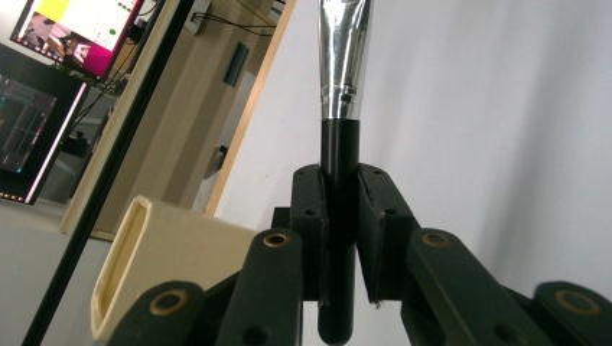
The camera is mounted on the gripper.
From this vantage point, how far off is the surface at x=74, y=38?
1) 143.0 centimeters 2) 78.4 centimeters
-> 1
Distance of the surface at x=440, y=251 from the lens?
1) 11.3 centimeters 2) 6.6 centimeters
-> 2
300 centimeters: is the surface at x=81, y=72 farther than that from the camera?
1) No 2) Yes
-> 1
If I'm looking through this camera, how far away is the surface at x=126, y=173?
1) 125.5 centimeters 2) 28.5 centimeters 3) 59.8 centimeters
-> 1
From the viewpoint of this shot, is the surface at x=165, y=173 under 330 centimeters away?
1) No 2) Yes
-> 2
